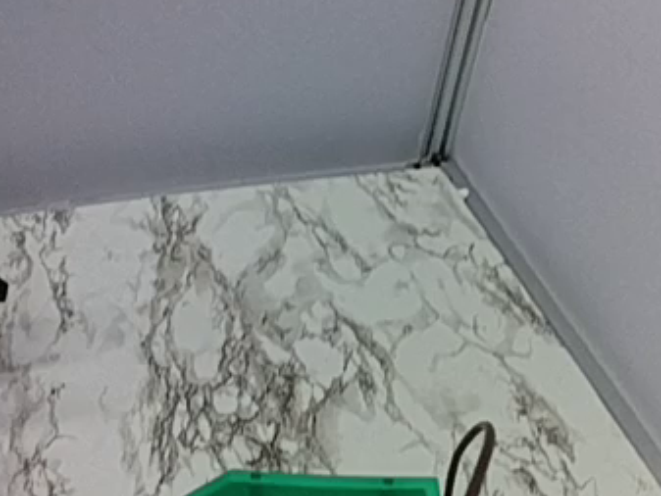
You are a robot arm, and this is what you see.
When point (369,20) and point (571,122) are compared by distance to the camera, the closer is point (571,122).
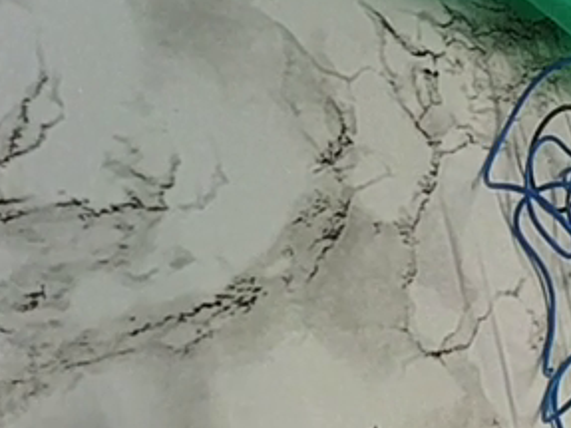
When point (305,60) and point (207,301) are compared by distance to the camera, the closer is point (207,301).
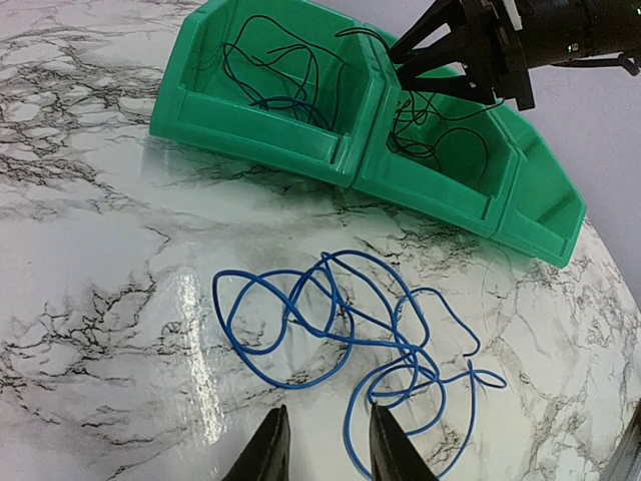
When point (523,68) and point (553,369) are compared by distance to the camera, the closer is point (523,68).
